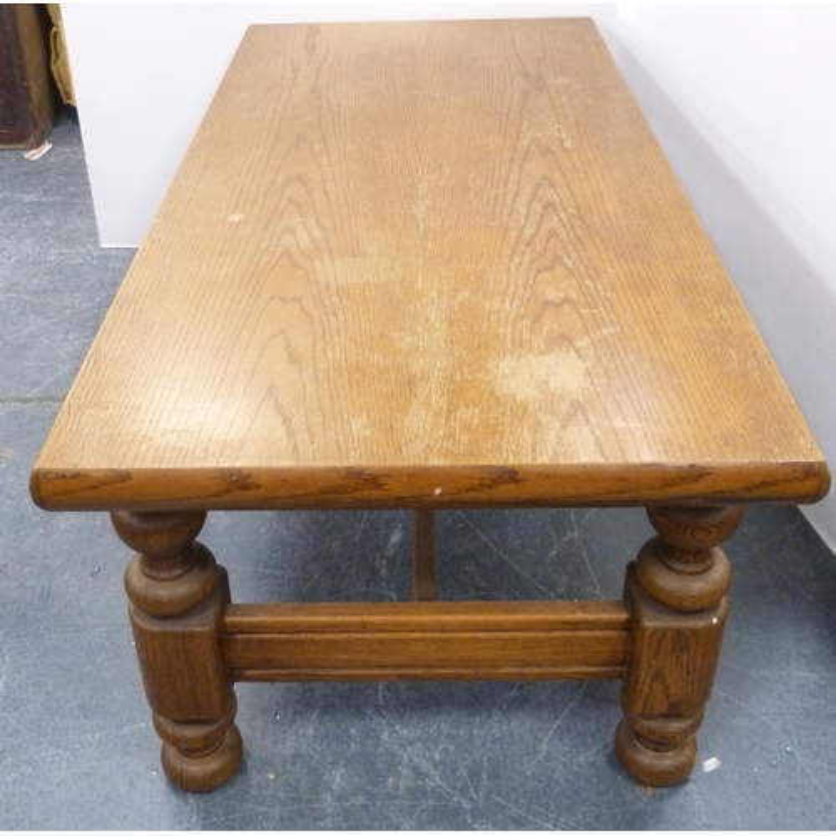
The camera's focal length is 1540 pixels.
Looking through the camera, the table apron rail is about 1.41 m away.
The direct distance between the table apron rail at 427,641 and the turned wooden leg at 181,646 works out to 0.22 m.
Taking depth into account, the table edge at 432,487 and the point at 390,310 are 0.23 m apart.
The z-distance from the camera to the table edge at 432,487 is 1.21 m.
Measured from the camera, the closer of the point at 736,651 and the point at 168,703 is the point at 168,703.
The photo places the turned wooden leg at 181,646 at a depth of 1.37 m.
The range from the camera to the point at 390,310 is 1.38 m.
